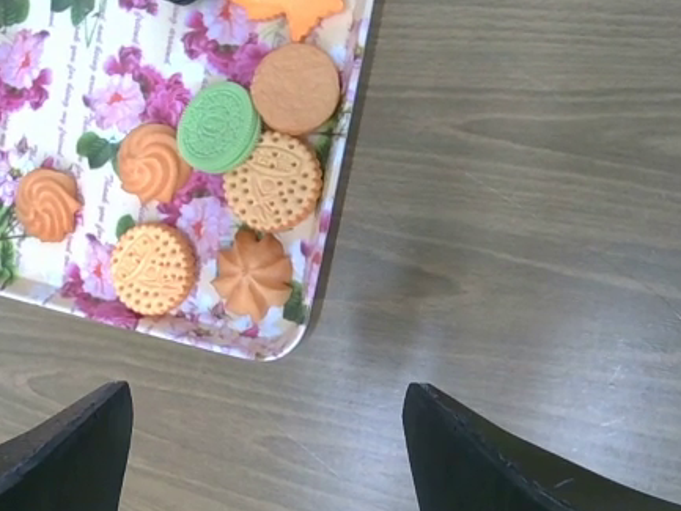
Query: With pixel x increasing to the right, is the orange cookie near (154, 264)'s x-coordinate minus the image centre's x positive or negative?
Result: Negative
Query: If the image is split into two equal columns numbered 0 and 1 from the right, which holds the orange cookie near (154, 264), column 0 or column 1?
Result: Column 1
